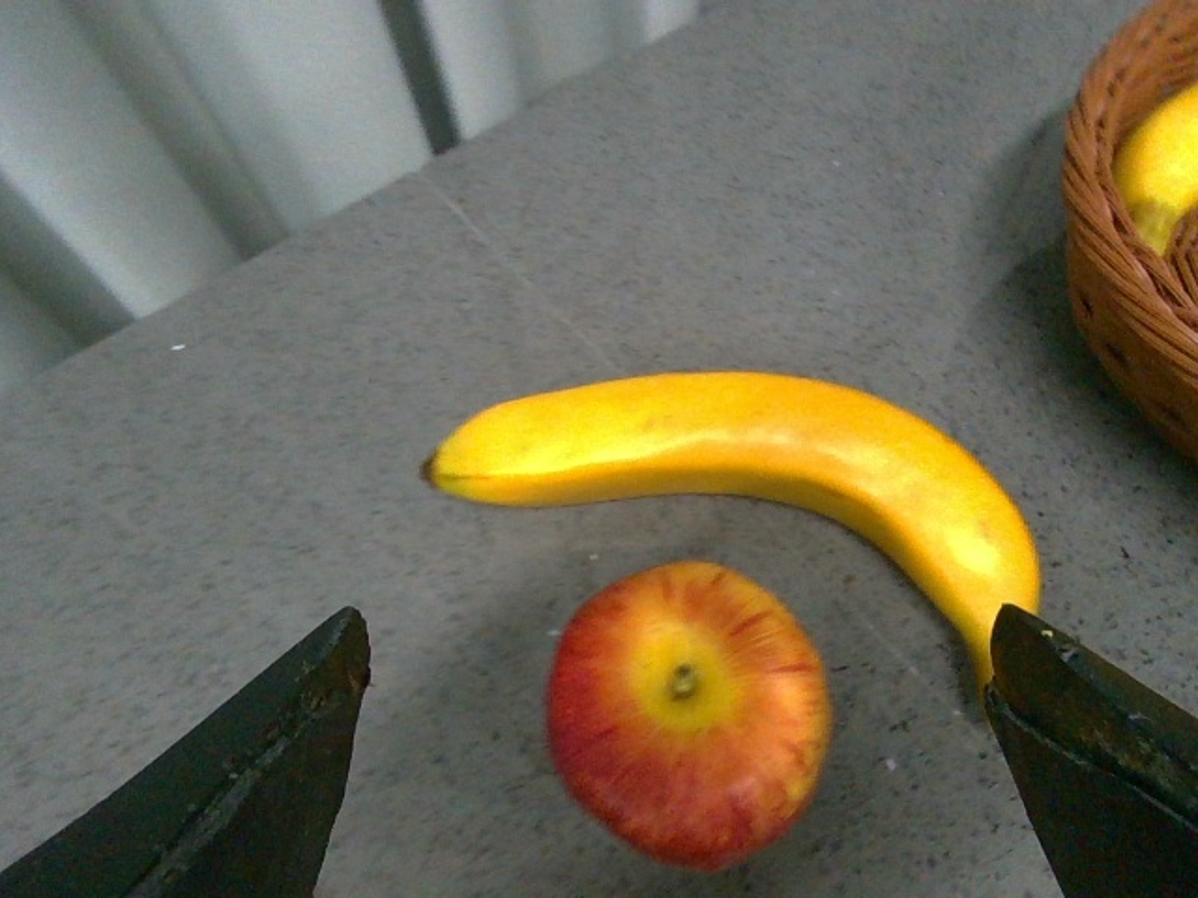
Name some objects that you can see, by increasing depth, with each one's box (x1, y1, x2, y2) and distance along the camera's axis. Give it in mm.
red apple: [547, 561, 831, 870], 152 mm
brown wicker basket: [1063, 0, 1198, 458], 204 mm
yellow banana: [423, 372, 1039, 685], 209 mm
yellow fruit: [1114, 84, 1198, 254], 253 mm

